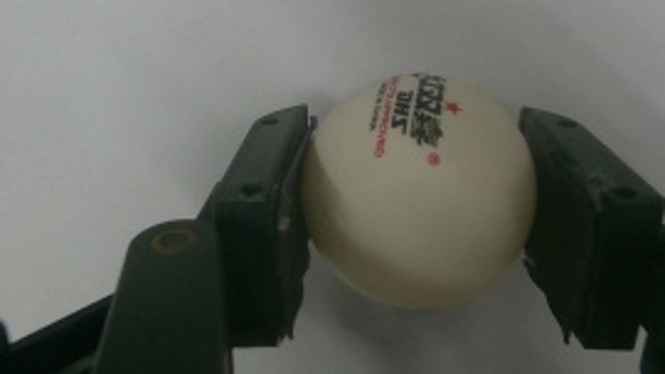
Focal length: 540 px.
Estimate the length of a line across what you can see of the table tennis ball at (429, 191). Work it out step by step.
Real size ≈ 3.3 cm
Opposite edges: (304, 191), (533, 191)
Size in pixels = 533 − 304 = 229 px
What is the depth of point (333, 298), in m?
0.114
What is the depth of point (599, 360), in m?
0.113
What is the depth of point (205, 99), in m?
0.119
